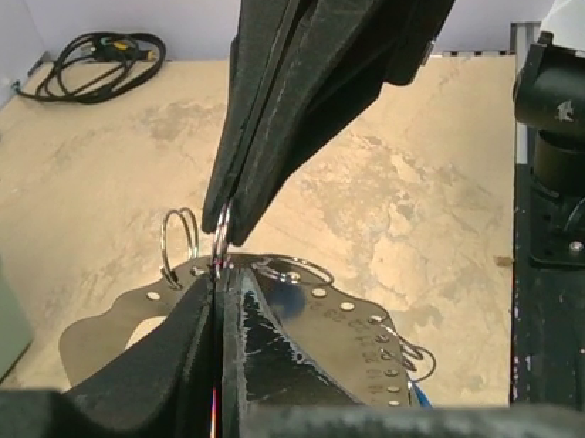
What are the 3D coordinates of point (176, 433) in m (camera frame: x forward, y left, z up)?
(0.073, 0.014, -0.025)

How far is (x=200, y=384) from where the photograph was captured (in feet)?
0.331

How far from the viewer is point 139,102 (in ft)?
2.654

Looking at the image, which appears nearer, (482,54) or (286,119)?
(286,119)

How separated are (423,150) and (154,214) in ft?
0.958

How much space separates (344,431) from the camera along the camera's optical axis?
35 mm

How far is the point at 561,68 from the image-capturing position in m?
0.460

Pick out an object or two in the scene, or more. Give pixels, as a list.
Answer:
- keyring (192, 236)

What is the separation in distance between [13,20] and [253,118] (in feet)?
3.020

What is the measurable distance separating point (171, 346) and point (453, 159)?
1.844 ft

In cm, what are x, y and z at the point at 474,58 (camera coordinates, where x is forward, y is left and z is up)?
(75.1, -22.3, 19.8)

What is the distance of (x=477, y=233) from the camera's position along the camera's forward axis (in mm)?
553

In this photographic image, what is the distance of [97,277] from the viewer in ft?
1.938

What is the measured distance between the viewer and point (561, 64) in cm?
46.0

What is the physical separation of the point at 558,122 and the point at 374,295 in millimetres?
199

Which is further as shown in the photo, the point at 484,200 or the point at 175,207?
the point at 175,207

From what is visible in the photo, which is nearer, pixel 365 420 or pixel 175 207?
pixel 365 420

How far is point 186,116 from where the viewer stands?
765 millimetres
